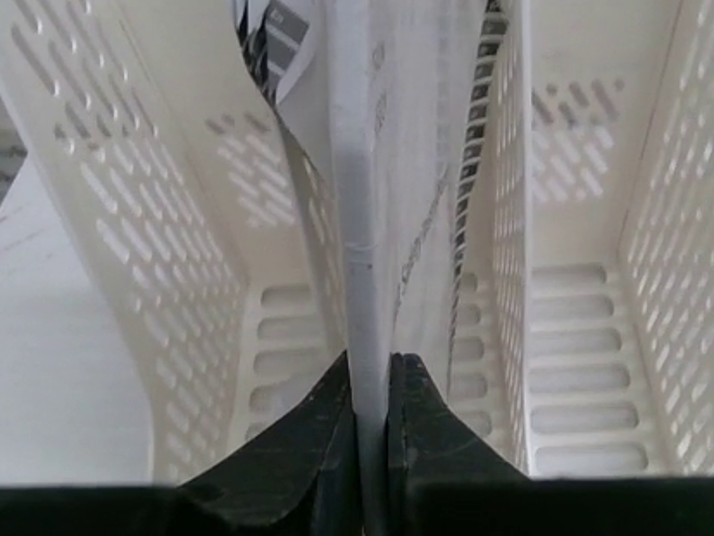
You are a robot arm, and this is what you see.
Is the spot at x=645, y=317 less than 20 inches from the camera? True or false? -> True
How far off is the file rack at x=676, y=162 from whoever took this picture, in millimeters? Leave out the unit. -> 307
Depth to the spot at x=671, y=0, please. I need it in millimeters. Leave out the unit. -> 278
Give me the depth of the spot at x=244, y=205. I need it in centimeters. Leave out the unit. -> 39.5
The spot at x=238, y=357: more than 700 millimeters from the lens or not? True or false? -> False
